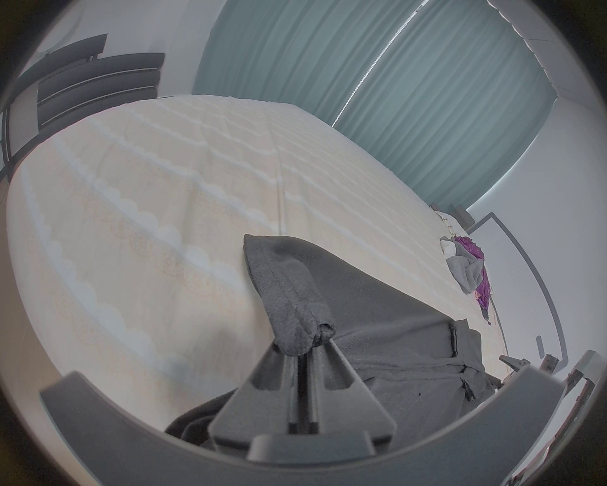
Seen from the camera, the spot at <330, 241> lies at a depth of 21 cm.
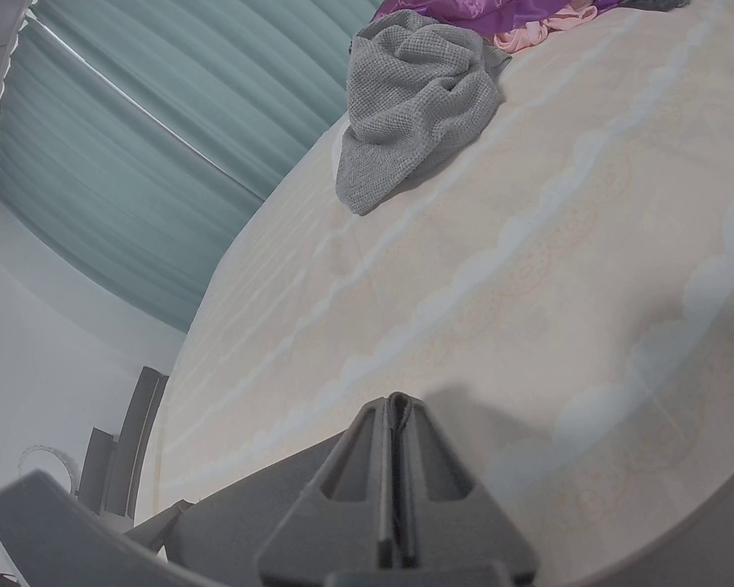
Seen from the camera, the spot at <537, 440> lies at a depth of 7 cm.
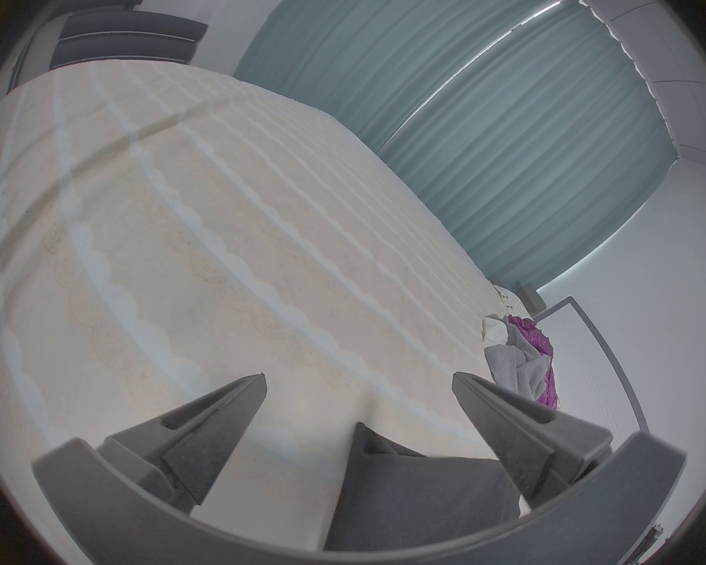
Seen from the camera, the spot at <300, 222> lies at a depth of 22 cm.
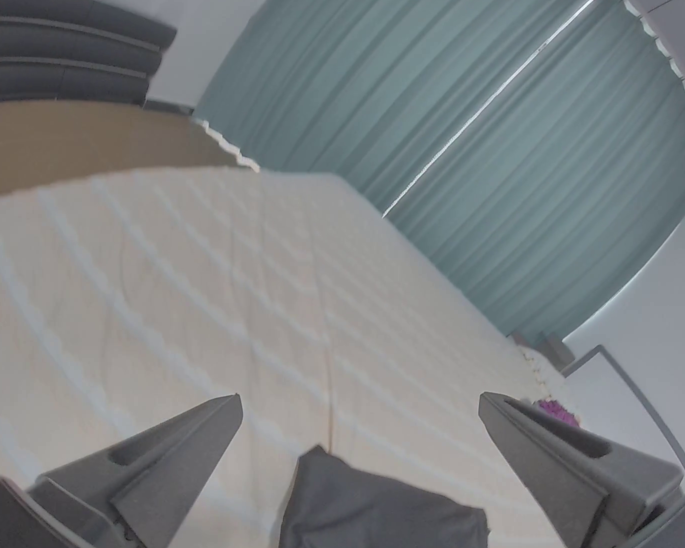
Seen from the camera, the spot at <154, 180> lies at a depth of 34 cm.
